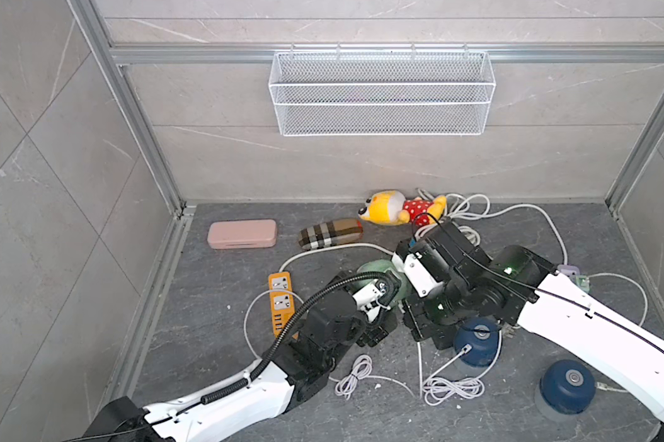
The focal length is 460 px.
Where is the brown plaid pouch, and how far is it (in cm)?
(340, 231), 112.5 cm
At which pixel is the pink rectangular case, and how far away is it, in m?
(221, 233), 1.148 m
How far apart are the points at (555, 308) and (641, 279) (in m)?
0.795
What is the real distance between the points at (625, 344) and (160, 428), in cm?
47.1
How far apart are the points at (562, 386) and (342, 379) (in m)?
0.404
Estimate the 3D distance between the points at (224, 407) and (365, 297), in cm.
28.2
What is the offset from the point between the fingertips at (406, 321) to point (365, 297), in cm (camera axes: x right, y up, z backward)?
-6.7, 4.3, 3.0
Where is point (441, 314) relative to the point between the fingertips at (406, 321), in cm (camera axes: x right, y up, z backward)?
4.1, 3.1, 12.5
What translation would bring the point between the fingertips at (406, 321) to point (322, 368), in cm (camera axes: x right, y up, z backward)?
-12.4, -4.5, 11.7
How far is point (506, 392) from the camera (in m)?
0.906
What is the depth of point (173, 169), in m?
1.198
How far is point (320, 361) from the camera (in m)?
0.639
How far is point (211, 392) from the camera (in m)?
0.498
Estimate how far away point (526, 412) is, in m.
0.879
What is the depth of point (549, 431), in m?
0.858
